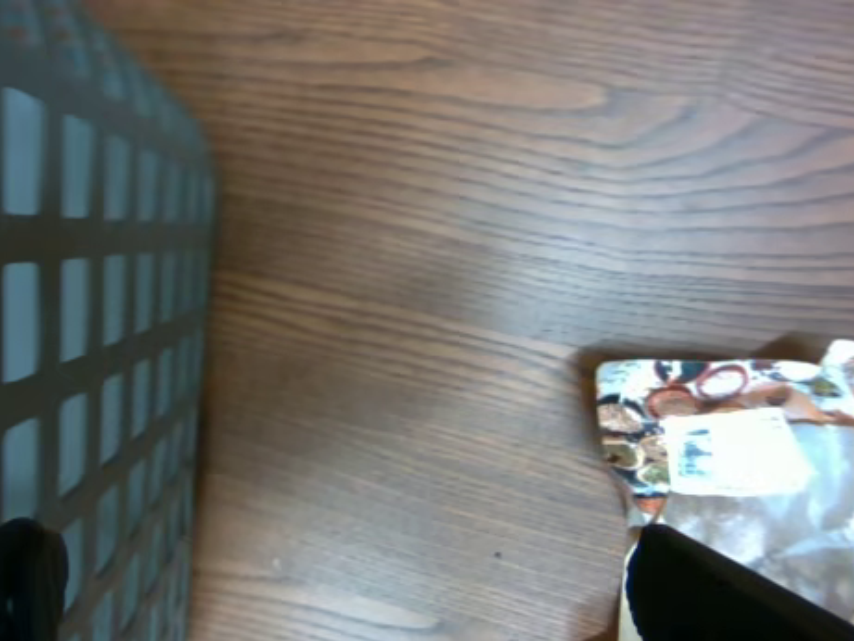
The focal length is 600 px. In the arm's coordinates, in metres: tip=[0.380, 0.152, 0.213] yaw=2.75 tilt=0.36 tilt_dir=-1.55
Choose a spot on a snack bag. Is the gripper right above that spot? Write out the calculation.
Snack bag: pixel (751, 462)
Where the gripper would land: (406, 348)
Error right in the picture ≈ 0.150 m
Error up in the picture ≈ -0.039 m
Picture right, in the arm's axes = (cos(yaw), sin(yaw)) = (cos(2.75), sin(2.75)) = (-0.924, 0.382)
Picture up, in the arm's axes = (-sin(yaw), cos(yaw)) = (-0.382, -0.924)
Move = error right · picture right + error up · picture up = 0.150 · (-0.924, 0.382) + (-0.039) · (-0.382, -0.924) = (-0.124, 0.093) m
Goal = tip + move = (0.380, 0.152) + (-0.124, 0.093) = (0.256, 0.245) m
Distance to move = √((-0.124)² + 0.093²) = 0.155 m
Lined up (within 0.02 m)? 0.155 ≥ 0.02, so no
